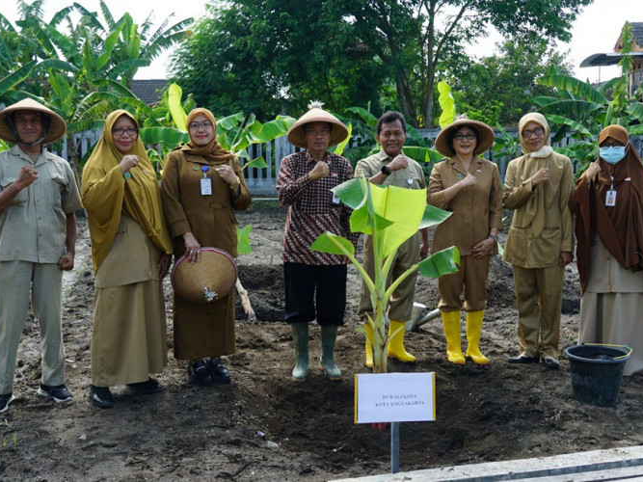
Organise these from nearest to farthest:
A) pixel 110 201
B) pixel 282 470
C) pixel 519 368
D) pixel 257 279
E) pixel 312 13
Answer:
pixel 282 470 → pixel 110 201 → pixel 519 368 → pixel 257 279 → pixel 312 13

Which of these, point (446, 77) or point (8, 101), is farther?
point (446, 77)

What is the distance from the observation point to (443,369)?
5.51 m

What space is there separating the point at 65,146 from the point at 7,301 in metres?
9.93

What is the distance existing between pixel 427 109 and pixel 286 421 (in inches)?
562

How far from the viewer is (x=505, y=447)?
4103mm

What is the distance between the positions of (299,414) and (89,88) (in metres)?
7.88

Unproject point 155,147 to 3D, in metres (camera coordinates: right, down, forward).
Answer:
(-2.54, -1.42, 10.56)

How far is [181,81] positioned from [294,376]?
41.5 ft

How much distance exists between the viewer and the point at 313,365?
18.5 ft

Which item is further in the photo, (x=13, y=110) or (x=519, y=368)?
(x=519, y=368)

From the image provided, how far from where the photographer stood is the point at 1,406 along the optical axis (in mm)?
4496

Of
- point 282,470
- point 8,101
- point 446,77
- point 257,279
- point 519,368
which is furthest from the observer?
point 446,77

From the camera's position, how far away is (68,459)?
12.7 feet

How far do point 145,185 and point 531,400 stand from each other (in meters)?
3.03

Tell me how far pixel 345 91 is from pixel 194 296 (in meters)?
12.6

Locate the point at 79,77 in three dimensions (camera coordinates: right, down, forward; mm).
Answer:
(-3693, -2494, 10550)

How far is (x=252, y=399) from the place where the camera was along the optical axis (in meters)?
4.89

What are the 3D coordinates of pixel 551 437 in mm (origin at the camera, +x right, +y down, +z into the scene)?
(1403, 1195, 4183)

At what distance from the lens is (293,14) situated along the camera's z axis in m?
15.2

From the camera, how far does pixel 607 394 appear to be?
4584 millimetres

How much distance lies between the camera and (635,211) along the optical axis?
17.1 ft

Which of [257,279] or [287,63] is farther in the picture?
[287,63]
